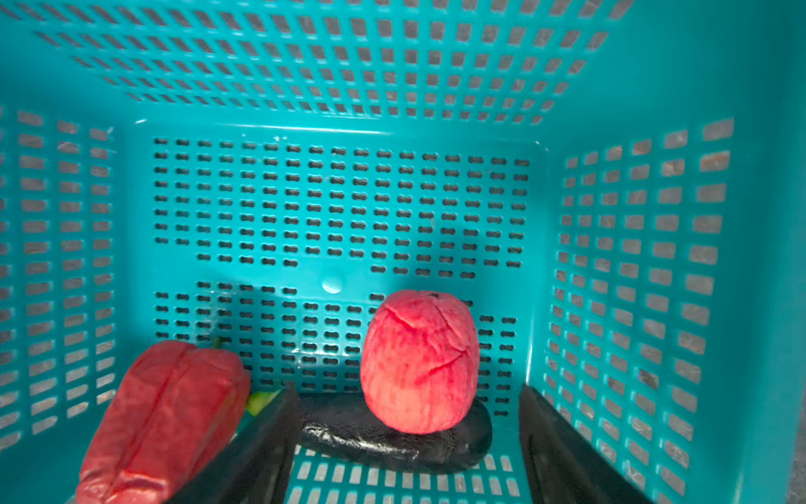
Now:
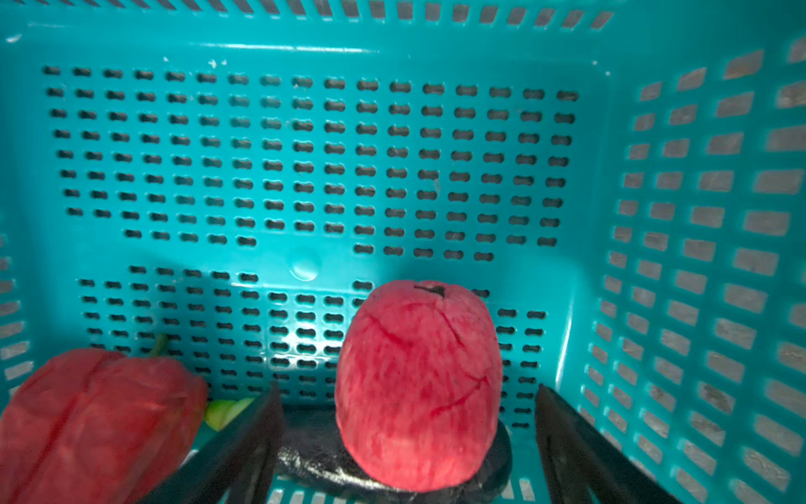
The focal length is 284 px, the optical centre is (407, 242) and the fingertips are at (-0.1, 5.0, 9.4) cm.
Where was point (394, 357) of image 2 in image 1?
[405, 335]
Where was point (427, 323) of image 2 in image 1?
[426, 313]
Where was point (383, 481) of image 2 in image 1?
[396, 426]
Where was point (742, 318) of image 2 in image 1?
[657, 317]
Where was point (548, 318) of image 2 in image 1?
[517, 322]
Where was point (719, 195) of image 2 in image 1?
[637, 231]
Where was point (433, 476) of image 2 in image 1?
[431, 418]
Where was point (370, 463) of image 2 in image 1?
[387, 410]
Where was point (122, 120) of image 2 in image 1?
[207, 175]
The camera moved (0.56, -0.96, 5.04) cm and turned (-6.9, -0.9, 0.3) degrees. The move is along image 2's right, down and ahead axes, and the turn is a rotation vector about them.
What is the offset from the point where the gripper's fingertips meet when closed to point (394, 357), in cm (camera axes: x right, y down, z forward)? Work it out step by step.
Match in image 1: (405, 335)
Lens distortion: small
Without the rotation = (405, 335) rotated by (6.9, 0.9, -0.3) degrees = (410, 298)
Parallax in y = 298 - 357 = -59 px
Pixels from centre = 298 - 242 = 56 px
Depth = (focal length · move down - pixels from centre · move ahead) / parallax = (284 · (-0.96) - 56 · 5.04) / (-59) = (-272.64 - 282.24) / (-59) = -554.88 / (-59) = 9.4 cm
Right of the camera ≈ -0.4 cm
Down from the camera ≈ 3.6 cm
Offset = (right, down, depth) - fingertips = (-0.4, 3.6, 9.4) - (-0.1, 5.0, 9.4) = (-0.3, -1.4, 0.0) cm
Between the fingers? maybe
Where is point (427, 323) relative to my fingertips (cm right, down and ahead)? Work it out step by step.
Match in image 1: (426, 313)
Lens distortion: small
Without the rotation = (426, 313) rotated by (6.9, 0.9, -0.3) degrees = (430, 278)
Parallax in y = 278 - 323 = -45 px
Pixels from centre = 278 - 242 = 36 px
Depth = (focal length · move down - pixels from centre · move ahead) / parallax = (284 · (-0.96) - 36 · 5.04) / (-45) = (-272.64 - 181.44) / (-45) = -454.08 / (-45) = 10.1 cm
Right of the camera ≈ 0.7 cm
Down from the camera ≈ 2.7 cm
Offset = (right, down, depth) - fingertips = (0.7, 2.7, 10.1) - (-0.1, 5.0, 9.4) = (0.8, -2.3, 0.7) cm
Between the fingers? no
